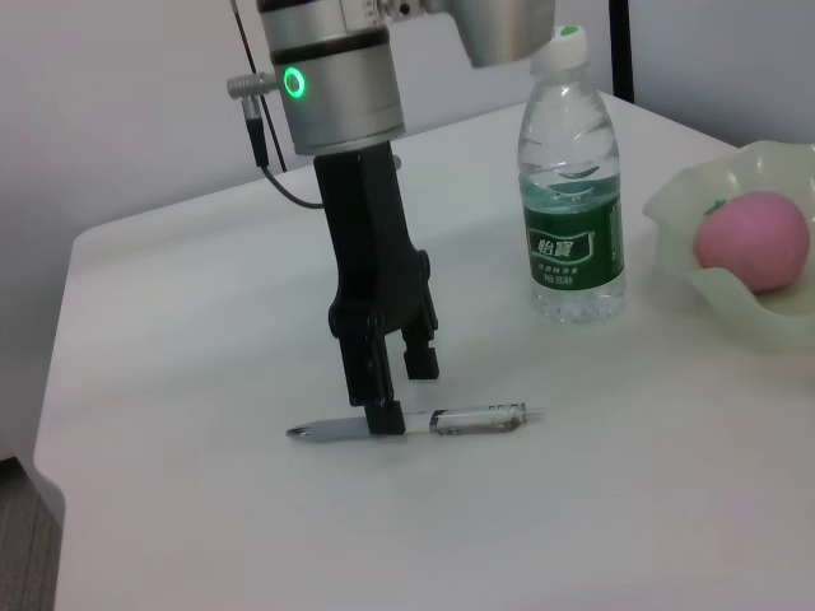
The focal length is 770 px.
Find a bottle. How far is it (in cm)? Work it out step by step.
Pixel: (572, 191)
Edge pixels: (560, 27), (578, 322)
Size in the image = sqrt((578 - 560)^2 + (322 - 27)^2) = 296 px
True size ≈ 17.8 cm
Depth = focal length * true size / size in the image = 770 * 17.8 / 296 = 46.3 cm
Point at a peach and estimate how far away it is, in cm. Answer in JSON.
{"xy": [751, 241], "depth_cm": 45.6}
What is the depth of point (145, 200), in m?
0.829
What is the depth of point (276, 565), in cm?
37.3
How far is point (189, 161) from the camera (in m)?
0.827
